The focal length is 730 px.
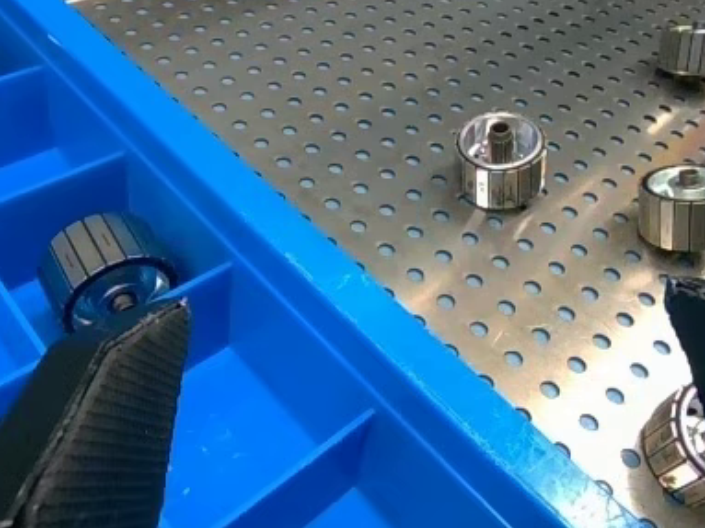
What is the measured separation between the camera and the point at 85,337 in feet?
0.272

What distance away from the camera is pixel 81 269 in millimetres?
188

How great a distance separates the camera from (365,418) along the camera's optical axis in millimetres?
163

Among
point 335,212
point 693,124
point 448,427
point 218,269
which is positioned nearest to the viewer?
point 448,427

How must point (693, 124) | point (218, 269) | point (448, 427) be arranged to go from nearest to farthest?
point (448, 427) < point (218, 269) < point (693, 124)

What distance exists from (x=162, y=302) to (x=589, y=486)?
0.089m

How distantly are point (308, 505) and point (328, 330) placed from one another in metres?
0.042

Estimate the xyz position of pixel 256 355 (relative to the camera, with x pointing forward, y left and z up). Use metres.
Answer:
(0.201, 0.026, -0.025)

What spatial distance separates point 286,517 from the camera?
0.166 metres

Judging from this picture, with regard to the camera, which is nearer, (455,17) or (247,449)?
(247,449)

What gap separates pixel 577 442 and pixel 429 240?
0.087 meters

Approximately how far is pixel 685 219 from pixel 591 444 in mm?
100

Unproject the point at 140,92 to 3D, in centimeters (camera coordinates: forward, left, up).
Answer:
(20.5, 6.1, 4.9)

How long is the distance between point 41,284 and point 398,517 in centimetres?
11.3

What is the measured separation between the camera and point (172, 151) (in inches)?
7.50

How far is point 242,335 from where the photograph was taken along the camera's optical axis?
202 mm

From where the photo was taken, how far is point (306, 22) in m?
0.354

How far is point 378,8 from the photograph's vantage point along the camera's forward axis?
372 millimetres

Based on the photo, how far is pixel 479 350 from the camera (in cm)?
23.3

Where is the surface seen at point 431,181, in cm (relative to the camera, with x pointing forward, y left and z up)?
(28.7, -3.2, 3.3)

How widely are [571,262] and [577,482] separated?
0.460 ft

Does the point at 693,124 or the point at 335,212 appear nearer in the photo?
the point at 335,212

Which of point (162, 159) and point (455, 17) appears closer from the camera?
point (162, 159)
